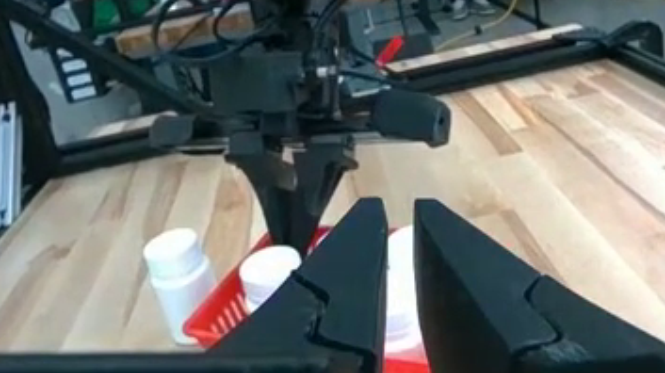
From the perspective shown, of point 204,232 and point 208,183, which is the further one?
point 208,183

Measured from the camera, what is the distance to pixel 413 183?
57.0 cm

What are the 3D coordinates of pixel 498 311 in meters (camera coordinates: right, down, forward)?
(0.018, 0.014, 0.068)

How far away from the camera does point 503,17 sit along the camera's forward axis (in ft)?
14.51

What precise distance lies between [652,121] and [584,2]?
4.32 m

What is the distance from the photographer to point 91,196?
2.318 ft

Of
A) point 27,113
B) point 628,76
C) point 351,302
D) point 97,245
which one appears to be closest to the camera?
point 351,302

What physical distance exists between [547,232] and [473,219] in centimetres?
6.0

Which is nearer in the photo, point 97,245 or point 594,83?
point 97,245

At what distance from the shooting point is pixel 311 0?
357mm

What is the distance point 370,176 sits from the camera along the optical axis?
60.7cm

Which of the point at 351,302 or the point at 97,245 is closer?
the point at 351,302

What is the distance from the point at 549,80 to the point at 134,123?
0.57 metres

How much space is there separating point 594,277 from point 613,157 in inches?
6.87

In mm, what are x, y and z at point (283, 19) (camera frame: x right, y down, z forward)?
(-29, -101, 364)

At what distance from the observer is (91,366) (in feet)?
0.12

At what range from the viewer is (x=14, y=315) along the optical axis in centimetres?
51.2

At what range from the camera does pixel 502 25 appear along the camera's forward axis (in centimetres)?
425.7

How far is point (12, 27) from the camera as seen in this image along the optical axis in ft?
2.35

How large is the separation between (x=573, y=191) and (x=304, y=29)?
0.27 meters

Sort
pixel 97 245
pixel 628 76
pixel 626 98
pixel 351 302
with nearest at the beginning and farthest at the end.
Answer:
pixel 351 302 → pixel 97 245 → pixel 626 98 → pixel 628 76

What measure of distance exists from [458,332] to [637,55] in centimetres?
74.1

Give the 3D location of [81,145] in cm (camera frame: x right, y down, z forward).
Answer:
(-32.8, -5.5, 81.6)
